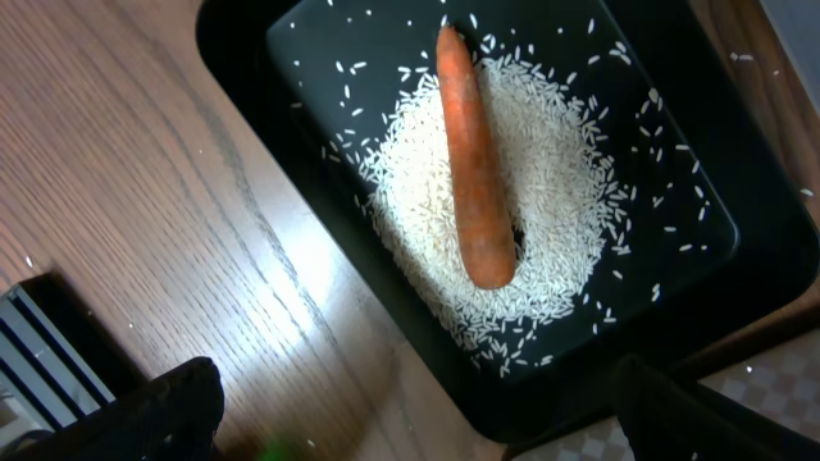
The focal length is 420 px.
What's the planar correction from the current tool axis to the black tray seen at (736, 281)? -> Shift 17.3 centimeters right and 4.9 centimeters down.
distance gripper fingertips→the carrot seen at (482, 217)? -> Estimated at 12.4 centimeters.
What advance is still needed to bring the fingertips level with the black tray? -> 11.6 centimeters or so.
